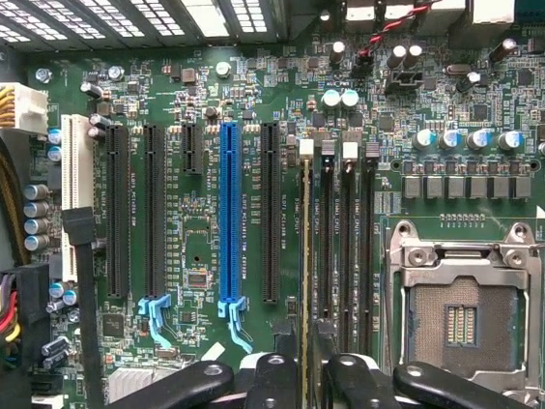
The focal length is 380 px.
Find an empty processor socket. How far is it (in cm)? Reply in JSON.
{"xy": [462, 323], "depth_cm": 18.6}
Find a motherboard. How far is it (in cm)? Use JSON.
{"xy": [190, 90], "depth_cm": 19.9}
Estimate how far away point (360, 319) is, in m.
0.191
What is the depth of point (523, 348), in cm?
18.4
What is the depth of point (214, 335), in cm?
20.1
